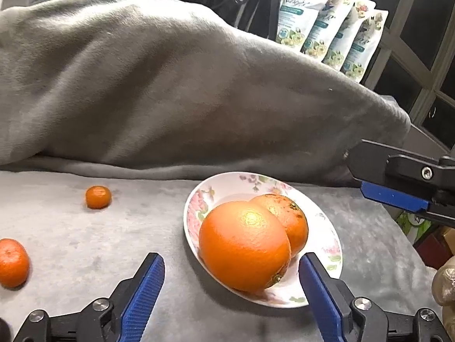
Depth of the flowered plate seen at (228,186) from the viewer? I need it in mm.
288 mm
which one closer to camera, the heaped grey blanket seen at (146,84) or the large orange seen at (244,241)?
the large orange
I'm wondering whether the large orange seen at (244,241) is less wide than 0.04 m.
nope
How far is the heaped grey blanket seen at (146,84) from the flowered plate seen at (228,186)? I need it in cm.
15.3 cm
